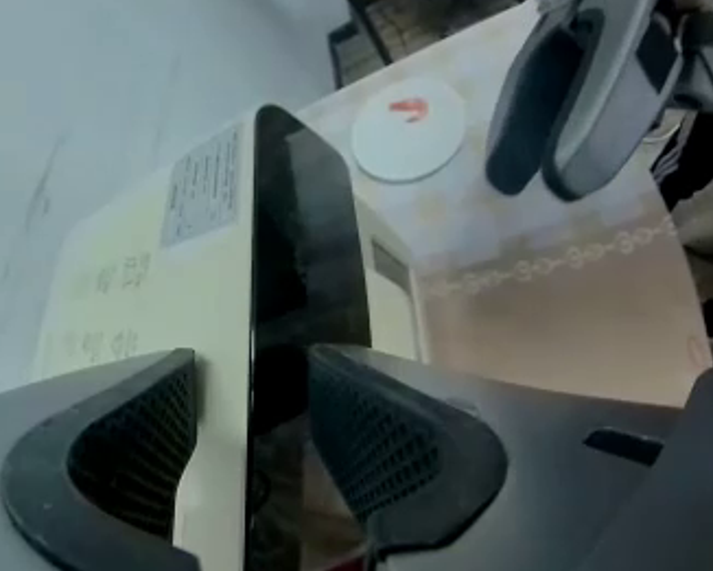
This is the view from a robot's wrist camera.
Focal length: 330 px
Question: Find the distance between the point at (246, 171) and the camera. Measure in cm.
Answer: 12.1

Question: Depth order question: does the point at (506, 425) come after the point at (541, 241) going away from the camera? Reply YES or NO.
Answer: NO.

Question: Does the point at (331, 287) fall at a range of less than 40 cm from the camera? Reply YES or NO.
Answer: YES.

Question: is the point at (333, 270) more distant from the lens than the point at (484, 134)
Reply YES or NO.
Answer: NO.

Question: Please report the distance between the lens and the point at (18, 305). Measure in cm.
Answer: 25.1

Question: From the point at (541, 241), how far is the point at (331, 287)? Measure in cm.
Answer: 26.8

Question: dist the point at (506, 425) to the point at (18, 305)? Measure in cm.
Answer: 42.9

